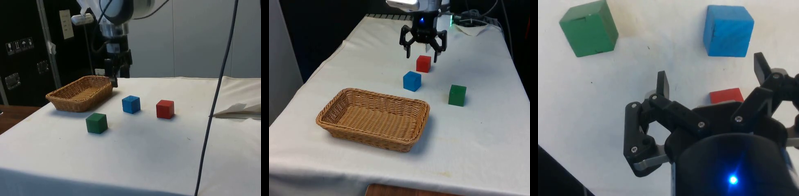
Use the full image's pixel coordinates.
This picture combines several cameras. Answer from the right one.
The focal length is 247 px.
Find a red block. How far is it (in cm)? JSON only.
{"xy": [726, 95], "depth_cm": 40.7}
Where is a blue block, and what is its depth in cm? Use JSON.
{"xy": [728, 30], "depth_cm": 29.9}
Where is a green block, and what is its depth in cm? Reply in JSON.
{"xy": [588, 28], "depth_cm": 29.6}
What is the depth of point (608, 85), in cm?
40.7
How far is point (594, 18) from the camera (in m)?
0.289
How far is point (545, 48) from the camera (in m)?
0.365
